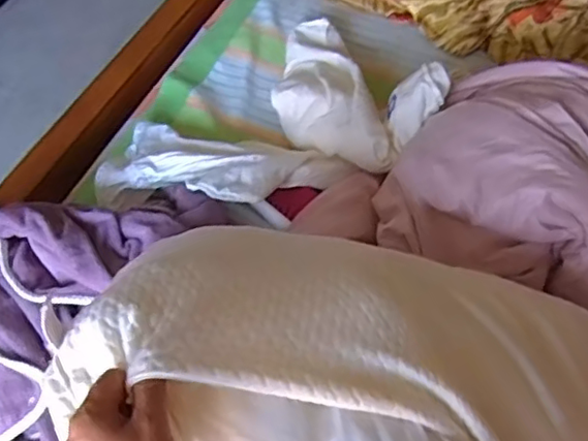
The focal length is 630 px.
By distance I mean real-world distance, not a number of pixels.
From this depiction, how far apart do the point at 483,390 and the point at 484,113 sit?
324 mm

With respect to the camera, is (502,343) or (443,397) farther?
(502,343)

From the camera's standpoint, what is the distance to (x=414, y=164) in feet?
2.295

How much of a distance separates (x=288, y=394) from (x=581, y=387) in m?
0.318

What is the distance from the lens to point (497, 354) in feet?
1.755

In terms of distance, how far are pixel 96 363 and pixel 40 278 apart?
1.275ft

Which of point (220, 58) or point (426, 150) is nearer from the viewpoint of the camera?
point (426, 150)

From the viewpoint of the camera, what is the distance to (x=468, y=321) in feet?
1.768

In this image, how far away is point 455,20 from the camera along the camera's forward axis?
3.422ft

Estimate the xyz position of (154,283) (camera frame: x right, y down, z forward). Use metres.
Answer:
(-0.105, 0.047, 0.474)

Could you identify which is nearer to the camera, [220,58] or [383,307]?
[383,307]

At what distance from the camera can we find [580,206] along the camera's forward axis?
64.0cm

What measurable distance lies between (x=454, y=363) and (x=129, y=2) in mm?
2053

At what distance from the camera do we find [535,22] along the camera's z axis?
3.433 feet

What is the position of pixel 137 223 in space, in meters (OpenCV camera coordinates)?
(-0.196, 0.004, 0.798)

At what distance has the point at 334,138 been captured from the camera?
859mm

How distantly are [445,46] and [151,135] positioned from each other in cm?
50.9

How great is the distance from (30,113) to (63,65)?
0.204 metres

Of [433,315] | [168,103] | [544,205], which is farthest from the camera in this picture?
[168,103]

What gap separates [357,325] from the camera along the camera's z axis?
480 millimetres

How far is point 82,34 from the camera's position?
2.152m

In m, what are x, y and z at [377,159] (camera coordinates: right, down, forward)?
(0.108, -0.079, 0.811)

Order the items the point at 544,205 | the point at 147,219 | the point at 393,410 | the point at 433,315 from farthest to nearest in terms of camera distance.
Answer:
the point at 147,219, the point at 544,205, the point at 433,315, the point at 393,410
